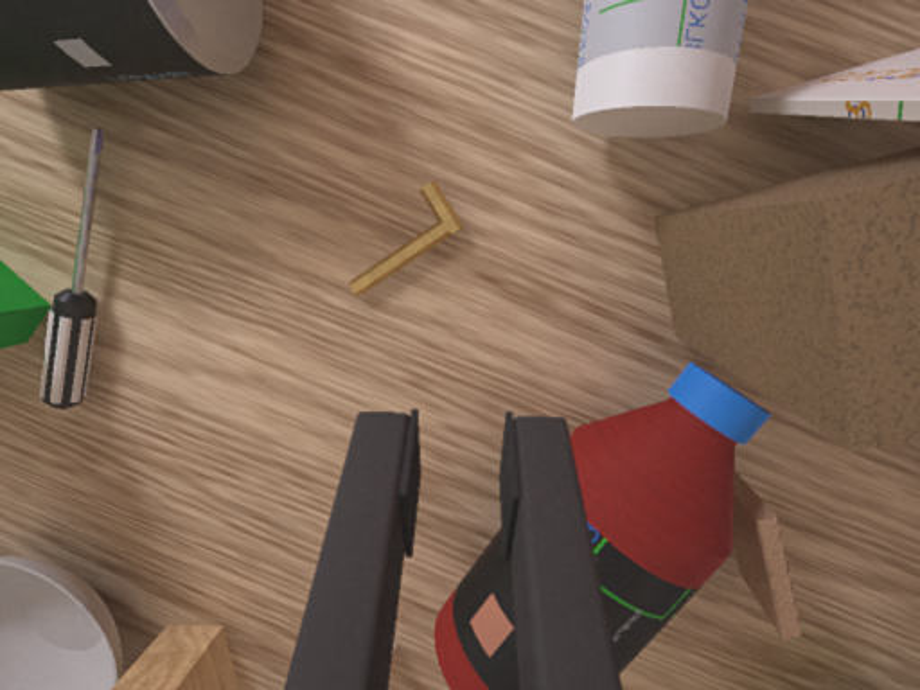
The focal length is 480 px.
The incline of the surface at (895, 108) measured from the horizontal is 90°.
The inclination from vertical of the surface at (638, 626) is 69°.
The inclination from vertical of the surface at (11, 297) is 0°.
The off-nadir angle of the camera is 15°.
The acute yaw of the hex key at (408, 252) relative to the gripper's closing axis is 34°.
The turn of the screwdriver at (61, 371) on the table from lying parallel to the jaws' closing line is 72°.
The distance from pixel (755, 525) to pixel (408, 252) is 16.6 cm.
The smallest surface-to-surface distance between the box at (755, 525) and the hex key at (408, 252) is 15.0 cm.
